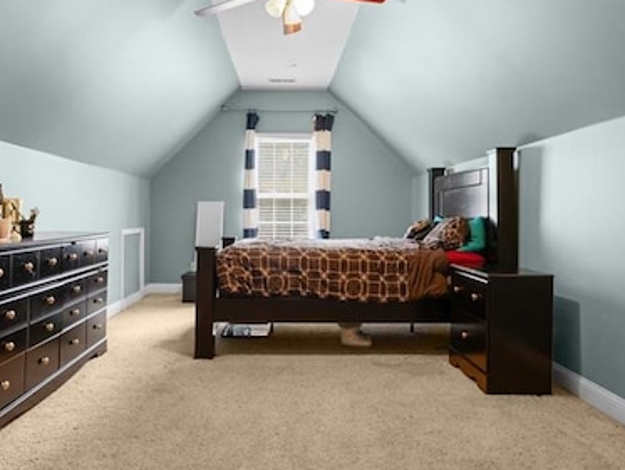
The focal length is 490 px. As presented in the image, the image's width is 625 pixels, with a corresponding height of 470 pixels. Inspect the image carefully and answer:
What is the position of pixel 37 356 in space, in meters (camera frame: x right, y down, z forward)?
(-1.48, 0.65, 2.58)

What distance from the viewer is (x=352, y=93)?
231 inches

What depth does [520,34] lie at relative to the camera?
276cm

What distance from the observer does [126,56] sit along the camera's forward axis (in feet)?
11.4

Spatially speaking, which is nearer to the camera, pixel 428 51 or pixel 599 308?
pixel 599 308

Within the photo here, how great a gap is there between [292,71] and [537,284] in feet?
12.7

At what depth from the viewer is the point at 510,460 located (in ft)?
7.23

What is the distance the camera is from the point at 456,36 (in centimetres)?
324

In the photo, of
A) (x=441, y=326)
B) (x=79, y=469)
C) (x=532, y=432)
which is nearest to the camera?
(x=79, y=469)

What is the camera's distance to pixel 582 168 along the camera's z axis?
3.01 m

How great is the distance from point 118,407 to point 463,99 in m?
3.23

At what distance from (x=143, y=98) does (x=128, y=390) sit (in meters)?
2.56

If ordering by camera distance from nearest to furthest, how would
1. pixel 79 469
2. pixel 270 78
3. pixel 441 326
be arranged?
pixel 79 469, pixel 441 326, pixel 270 78

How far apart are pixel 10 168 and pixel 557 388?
377 centimetres

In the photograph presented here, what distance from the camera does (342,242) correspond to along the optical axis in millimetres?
4394

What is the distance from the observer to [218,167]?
6625mm

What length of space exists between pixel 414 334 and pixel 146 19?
331cm

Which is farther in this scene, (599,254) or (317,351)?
(317,351)

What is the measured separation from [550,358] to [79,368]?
2943 mm

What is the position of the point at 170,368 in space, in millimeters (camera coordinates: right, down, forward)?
(-989, 912, 3369)

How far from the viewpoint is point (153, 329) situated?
4.47 meters

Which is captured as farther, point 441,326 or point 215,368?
point 441,326

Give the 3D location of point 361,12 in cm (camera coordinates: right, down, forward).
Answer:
(39, -181, 397)
